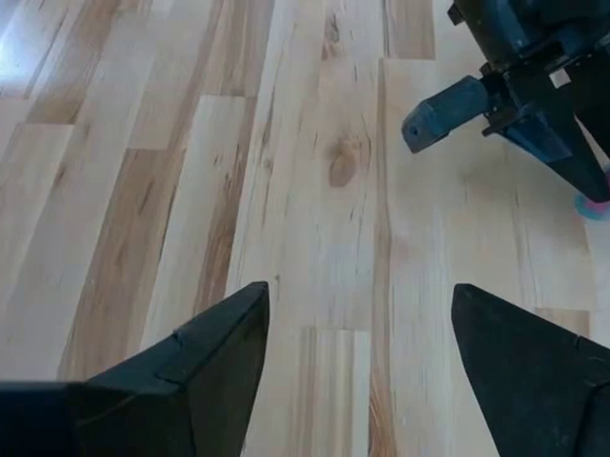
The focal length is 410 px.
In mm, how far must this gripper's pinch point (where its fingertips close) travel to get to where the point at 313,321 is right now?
136

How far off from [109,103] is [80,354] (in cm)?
18.4

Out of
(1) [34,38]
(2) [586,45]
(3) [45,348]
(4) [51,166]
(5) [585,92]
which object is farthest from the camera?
(1) [34,38]

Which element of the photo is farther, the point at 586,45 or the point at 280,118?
the point at 280,118

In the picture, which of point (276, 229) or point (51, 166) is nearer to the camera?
point (276, 229)

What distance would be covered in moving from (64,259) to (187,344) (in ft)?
0.783

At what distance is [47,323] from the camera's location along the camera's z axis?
253 millimetres

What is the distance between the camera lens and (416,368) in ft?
0.734

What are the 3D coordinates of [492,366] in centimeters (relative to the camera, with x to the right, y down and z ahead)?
(4.0, 2.9, 8.4)

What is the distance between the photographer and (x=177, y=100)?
1.032 ft

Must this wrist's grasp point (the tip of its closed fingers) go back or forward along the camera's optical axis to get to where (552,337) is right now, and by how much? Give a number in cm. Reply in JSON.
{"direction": "back", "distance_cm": 3.7}

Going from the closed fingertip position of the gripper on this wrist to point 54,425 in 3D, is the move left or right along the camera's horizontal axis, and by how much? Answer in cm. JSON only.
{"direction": "left", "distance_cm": 3.8}

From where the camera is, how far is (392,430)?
212 mm

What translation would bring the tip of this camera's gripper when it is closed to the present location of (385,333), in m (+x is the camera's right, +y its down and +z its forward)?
(0.029, 0.040, 0.124)

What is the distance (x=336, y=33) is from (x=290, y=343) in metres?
0.244

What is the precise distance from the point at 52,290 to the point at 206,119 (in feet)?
0.493

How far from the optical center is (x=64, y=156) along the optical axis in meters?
0.302

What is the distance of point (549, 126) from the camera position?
0.634 ft

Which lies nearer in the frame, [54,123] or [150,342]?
[150,342]

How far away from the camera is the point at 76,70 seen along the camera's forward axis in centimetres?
33.5

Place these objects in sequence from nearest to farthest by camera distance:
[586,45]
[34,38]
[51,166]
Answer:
[586,45] < [51,166] < [34,38]

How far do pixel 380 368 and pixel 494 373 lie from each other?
0.493ft

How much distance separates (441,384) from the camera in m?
0.219

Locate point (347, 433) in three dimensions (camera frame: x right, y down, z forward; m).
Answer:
(0.023, 0.108, 0.214)

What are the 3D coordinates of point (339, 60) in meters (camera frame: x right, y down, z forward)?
(0.027, -0.130, 0.318)

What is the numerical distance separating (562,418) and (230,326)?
0.192ft

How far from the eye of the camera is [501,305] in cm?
8.8
